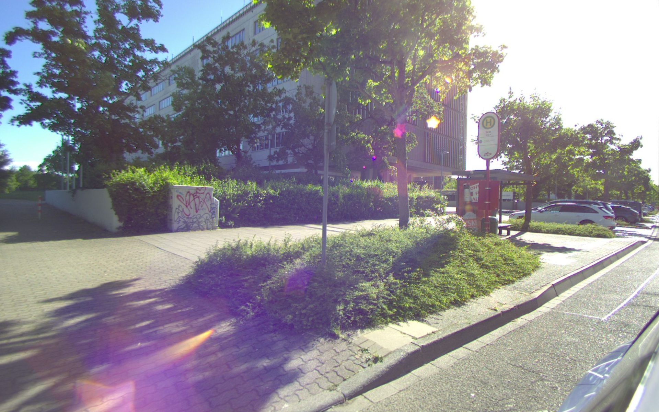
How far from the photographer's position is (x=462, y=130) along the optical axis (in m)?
46.4

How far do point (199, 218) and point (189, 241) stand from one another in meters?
2.65

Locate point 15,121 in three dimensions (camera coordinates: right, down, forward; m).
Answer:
(-12.03, -3.00, 13.23)

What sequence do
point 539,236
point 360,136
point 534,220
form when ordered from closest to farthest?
point 539,236
point 534,220
point 360,136

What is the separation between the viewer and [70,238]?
925 centimetres

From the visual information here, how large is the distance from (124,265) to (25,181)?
7762 cm

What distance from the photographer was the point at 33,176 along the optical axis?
32.6 m

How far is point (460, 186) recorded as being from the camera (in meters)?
11.9

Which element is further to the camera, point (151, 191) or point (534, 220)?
point (534, 220)

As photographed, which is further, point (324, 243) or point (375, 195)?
point (375, 195)

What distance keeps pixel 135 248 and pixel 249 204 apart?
19.9ft

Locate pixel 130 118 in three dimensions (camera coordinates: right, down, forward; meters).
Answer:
(-9.20, -3.81, 16.13)

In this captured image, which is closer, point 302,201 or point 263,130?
point 302,201

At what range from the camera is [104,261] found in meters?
6.74

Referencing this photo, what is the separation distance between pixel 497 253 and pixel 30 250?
9.86m

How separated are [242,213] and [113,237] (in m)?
5.13

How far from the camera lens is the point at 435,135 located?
4132cm

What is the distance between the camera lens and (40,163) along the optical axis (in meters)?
33.1

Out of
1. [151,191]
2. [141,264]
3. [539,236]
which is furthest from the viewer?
[539,236]

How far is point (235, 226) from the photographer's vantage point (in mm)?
13085

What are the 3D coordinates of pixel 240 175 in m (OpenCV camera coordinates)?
(-4.17, -1.27, 16.79)

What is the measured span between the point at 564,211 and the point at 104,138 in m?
22.5

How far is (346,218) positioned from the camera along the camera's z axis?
17948 mm
